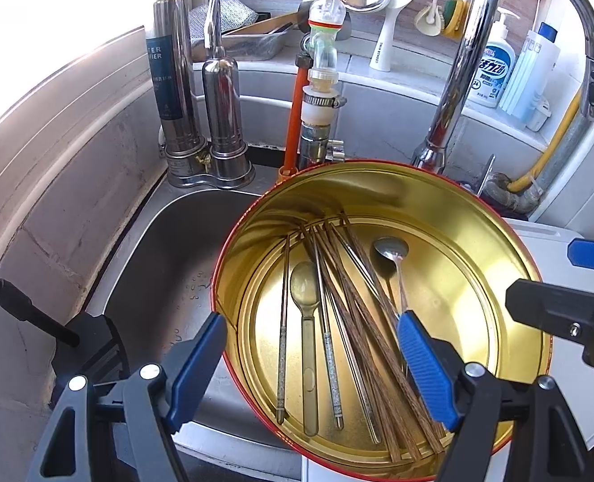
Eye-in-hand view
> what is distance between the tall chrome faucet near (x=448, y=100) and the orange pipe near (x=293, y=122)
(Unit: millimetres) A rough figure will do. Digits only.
188
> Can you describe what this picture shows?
A gripper with blue-padded fingers is positioned over a gold-coloured basin holding chopsticks and spoons, beside a metal sink with pipes and bottles behind it.
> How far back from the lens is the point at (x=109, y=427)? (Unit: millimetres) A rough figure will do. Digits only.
59
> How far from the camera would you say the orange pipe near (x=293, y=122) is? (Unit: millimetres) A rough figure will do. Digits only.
322
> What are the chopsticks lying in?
The chopsticks are lying in a large round gold-coloured basin with a red rim.
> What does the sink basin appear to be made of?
The sink basin appears to be made of stainless steel.
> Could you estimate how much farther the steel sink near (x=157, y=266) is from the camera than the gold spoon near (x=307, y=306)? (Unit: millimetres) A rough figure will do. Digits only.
117
